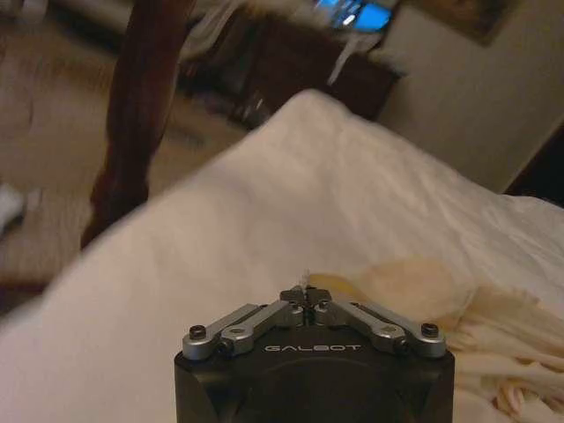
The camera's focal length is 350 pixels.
Ranking point (x=146, y=129) and point (x=382, y=157) by distance from the camera, which comes out farther?
point (x=382, y=157)
Ranking point (x=72, y=96) and point (x=85, y=147) by distance from the camera, which comes out farther?
point (x=72, y=96)
Ranking point (x=116, y=267) and point (x=428, y=185) by distance from the camera, which comes out farther?
point (x=428, y=185)
how far is it point (x=428, y=185) to point (x=382, y=157)
Give it in centimeters. Just the number.
17.0
how far point (x=85, y=147) from point (x=146, y=129)
Give it in centimeters. Just the number.
127.9
Using depth, how far is point (x=72, y=96) from point (x=88, y=62) (centimeters)? Just the number.
81.6
How far back from the lens is point (x=88, y=62) (centimeters)? Just the number.
264.2
